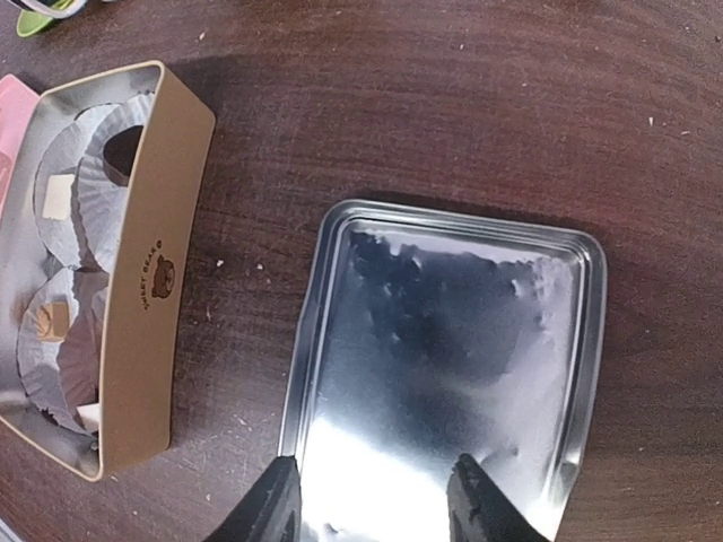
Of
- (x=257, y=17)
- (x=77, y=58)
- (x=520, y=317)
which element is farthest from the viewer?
(x=77, y=58)

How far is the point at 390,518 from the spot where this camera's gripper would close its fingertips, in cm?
7.7

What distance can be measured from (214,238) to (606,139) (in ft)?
0.644

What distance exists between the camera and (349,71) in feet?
0.579

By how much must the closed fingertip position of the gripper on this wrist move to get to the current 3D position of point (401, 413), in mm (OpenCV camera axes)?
(13, 5, 59)

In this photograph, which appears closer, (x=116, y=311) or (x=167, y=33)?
(x=116, y=311)

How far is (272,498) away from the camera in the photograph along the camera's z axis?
69 millimetres

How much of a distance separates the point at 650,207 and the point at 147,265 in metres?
0.229

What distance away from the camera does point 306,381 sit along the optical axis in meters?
0.158

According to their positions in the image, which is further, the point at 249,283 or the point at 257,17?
the point at 257,17

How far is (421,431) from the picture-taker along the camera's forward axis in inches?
5.85

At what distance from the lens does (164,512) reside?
0.529 feet

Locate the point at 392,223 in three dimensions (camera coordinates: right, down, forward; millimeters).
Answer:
(11, -19, 162)

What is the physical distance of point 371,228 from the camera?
0.163m

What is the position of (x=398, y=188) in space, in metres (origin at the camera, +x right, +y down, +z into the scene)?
(0.013, -0.035, 0.165)

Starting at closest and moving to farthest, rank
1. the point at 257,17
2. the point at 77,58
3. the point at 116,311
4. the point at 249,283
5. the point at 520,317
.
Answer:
the point at 116,311
the point at 520,317
the point at 249,283
the point at 257,17
the point at 77,58

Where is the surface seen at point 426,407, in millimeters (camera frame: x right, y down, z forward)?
(24, 57, 150)

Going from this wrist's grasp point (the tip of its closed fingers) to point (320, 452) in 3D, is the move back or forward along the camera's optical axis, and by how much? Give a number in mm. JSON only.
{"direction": "forward", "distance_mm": 61}

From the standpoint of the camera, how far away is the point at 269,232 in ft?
0.561

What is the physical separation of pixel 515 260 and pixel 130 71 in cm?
20.0

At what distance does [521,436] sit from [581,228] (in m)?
0.093

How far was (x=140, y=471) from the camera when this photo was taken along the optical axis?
0.166 m

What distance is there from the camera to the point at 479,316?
0.152 metres

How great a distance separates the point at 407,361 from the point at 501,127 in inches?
4.46

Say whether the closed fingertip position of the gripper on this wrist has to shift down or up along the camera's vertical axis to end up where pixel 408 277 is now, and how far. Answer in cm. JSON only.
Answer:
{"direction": "up", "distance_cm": 5.1}

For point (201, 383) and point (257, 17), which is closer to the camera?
point (201, 383)

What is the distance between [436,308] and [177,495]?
0.542ft
